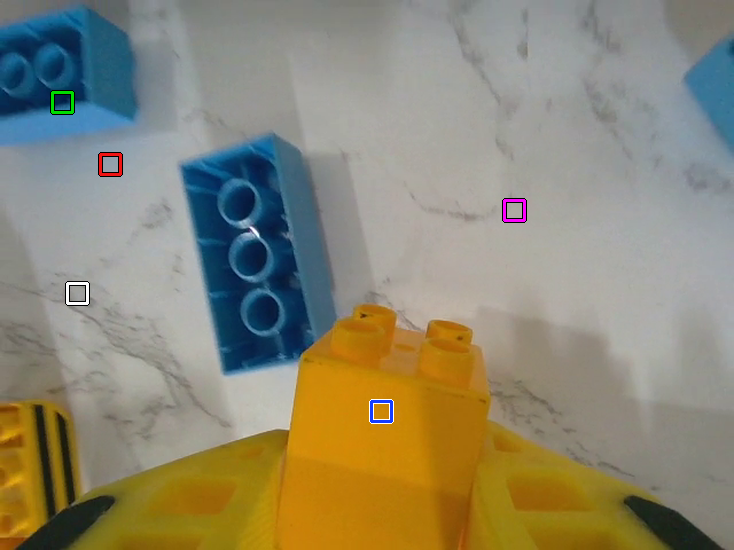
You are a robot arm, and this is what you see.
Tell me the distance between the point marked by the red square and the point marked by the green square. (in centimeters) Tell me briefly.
I'd say 2.4cm.
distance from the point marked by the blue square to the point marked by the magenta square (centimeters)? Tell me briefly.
It's about 8.3cm.
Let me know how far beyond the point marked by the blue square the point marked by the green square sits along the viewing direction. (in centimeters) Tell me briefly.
It's 7.8cm farther away.
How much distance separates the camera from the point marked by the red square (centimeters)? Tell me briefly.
I'd estimate 16.6cm.
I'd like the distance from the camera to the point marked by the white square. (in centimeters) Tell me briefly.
It's roughly 17.1cm from the lens.
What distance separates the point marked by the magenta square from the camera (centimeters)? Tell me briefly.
Estimated at 13.1cm.
